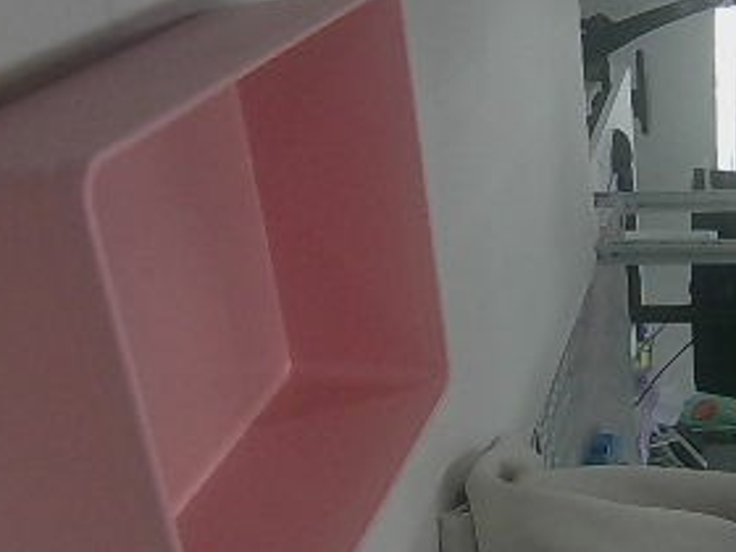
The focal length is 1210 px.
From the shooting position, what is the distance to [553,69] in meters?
1.540

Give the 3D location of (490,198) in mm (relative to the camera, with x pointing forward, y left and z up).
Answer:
(1233, -124, 79)

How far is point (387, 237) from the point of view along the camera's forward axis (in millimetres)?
703

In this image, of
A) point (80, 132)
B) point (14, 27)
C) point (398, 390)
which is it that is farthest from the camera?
point (398, 390)

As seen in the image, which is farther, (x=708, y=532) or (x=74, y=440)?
(x=708, y=532)

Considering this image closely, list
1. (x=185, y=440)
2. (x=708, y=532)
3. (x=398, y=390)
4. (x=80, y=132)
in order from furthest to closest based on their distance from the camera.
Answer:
(x=708, y=532)
(x=398, y=390)
(x=185, y=440)
(x=80, y=132)

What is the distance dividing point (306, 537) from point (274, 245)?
0.666ft

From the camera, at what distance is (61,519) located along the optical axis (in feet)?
1.431

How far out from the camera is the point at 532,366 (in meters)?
1.418

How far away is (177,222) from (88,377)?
237 millimetres

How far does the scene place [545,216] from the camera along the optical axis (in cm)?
148.5

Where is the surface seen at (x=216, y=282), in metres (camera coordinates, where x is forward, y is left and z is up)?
(0.671, 0.081, -0.004)

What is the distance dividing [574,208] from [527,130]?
12.36 inches

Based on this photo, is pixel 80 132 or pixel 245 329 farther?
pixel 245 329

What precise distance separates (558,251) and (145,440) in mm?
1215

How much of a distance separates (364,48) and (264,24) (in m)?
0.101

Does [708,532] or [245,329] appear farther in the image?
[708,532]

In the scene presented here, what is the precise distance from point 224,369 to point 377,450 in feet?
0.312

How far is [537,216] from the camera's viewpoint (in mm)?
1452

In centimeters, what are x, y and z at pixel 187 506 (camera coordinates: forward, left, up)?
(63.4, 9.2, -11.9)

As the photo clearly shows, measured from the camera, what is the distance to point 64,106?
18.43 inches

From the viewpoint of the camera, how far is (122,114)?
0.432 m

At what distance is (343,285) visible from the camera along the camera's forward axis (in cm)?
72.5
